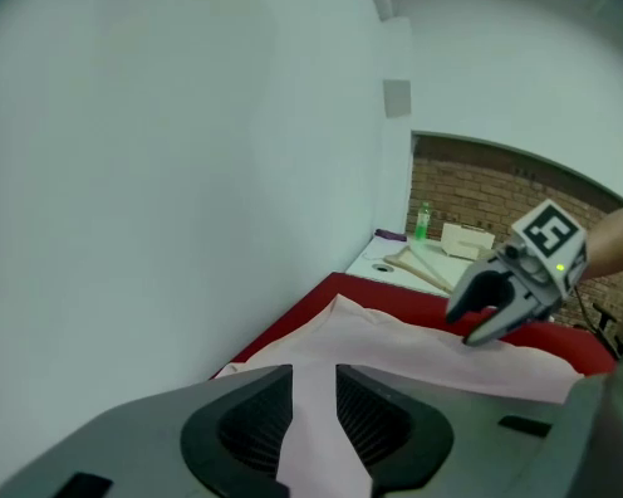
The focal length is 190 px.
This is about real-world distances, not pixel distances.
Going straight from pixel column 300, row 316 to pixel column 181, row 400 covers 265 millimetres.
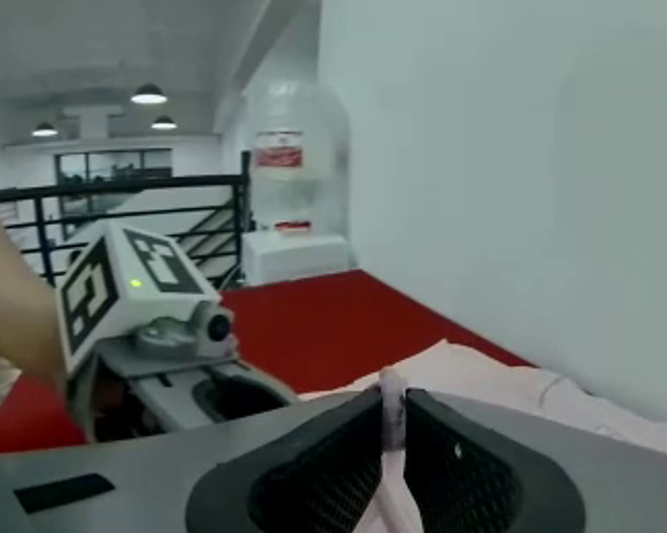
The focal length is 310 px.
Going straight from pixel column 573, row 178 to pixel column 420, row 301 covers 428 millimetres.
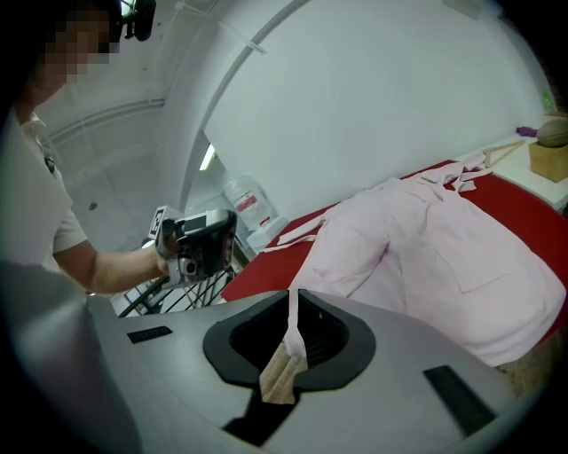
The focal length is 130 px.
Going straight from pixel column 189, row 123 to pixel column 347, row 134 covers 1706 millimetres.
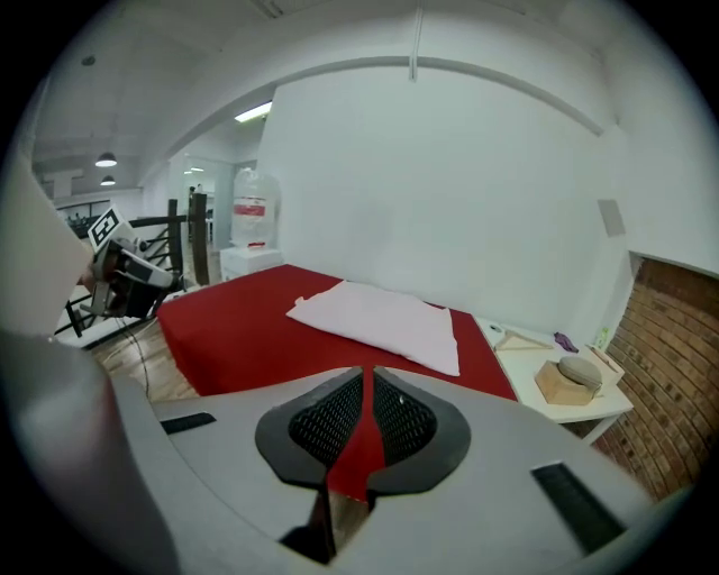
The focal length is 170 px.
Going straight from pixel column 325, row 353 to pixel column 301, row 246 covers 790 millimetres.
